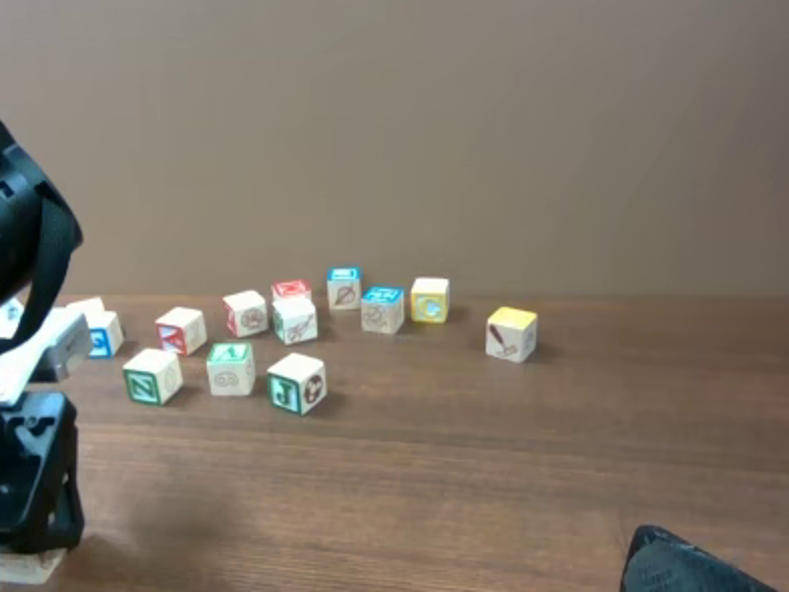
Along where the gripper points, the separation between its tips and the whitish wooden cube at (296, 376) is 33 centimetres.
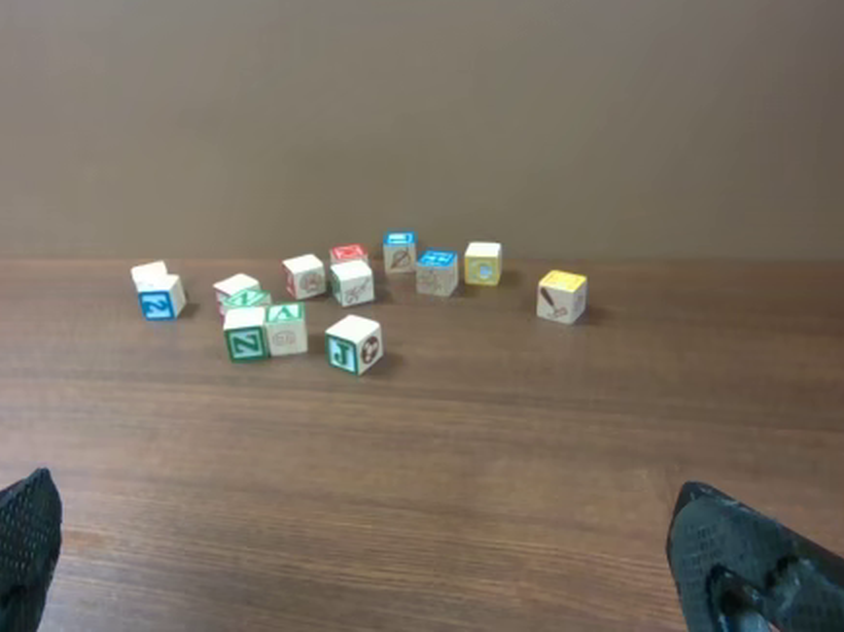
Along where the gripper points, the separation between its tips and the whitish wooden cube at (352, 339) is 32 centimetres.
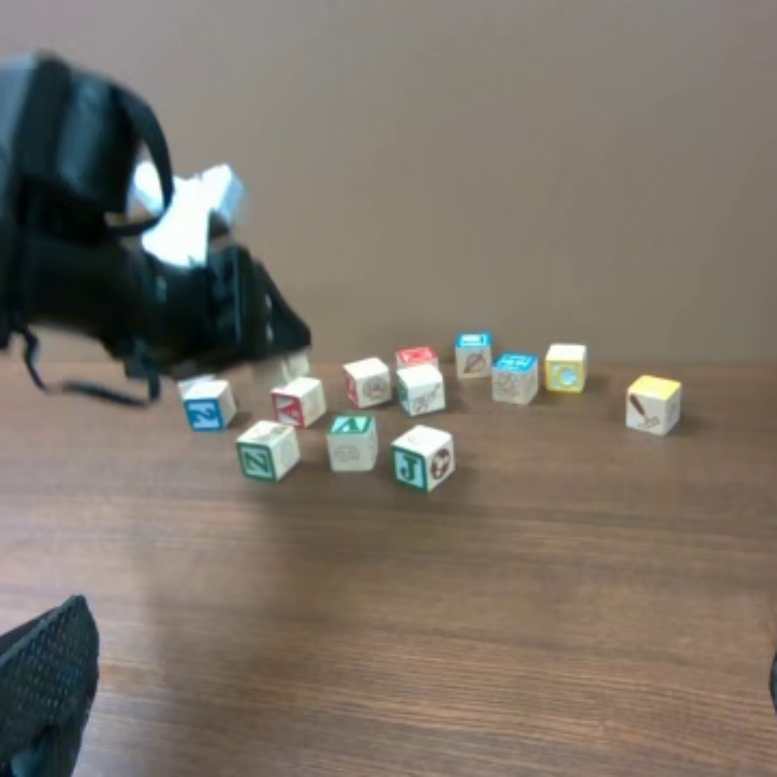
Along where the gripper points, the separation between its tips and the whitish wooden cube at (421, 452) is 32 centimetres.
